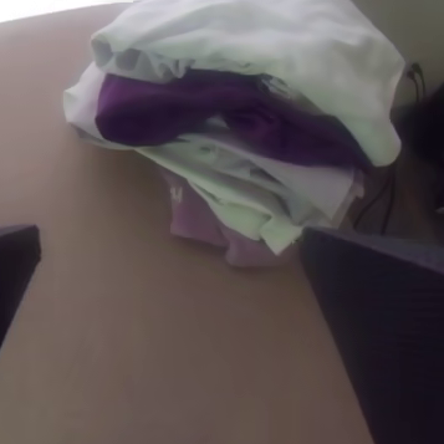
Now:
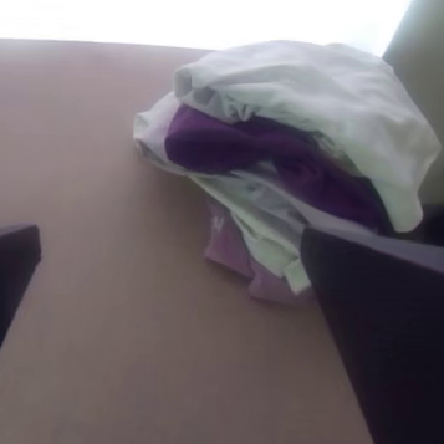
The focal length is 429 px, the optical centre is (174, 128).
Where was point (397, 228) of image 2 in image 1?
[376, 163]
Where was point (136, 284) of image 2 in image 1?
[104, 279]
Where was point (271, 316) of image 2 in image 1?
[256, 281]
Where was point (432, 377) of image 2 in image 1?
on the gripper
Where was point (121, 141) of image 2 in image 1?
[55, 122]
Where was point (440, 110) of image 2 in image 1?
[389, 13]
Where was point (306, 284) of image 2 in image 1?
[288, 244]
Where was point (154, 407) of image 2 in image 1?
[156, 407]
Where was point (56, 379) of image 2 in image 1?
[48, 402]
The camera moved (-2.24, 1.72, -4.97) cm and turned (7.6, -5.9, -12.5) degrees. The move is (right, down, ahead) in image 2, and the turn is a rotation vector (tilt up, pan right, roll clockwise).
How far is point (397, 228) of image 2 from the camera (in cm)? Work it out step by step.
Match in image 1: (376, 163)
Lens distortion: too large to triangulate
Depth by eye ≈ 36.1 cm
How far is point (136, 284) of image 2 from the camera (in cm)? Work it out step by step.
Match in image 1: (104, 279)
Lens distortion: too large to triangulate
Depth by eye ≈ 40.1 cm
